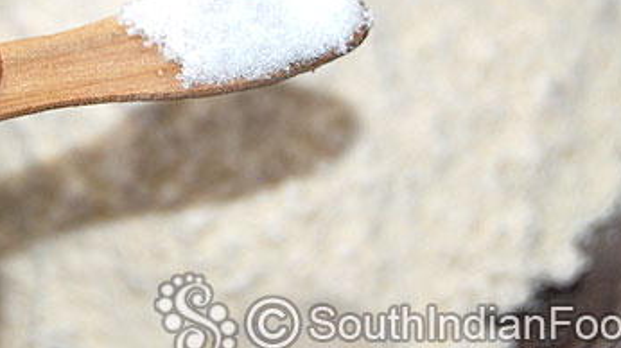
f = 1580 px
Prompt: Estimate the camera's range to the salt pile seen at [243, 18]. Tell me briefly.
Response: Somewhere near 20.2 cm.

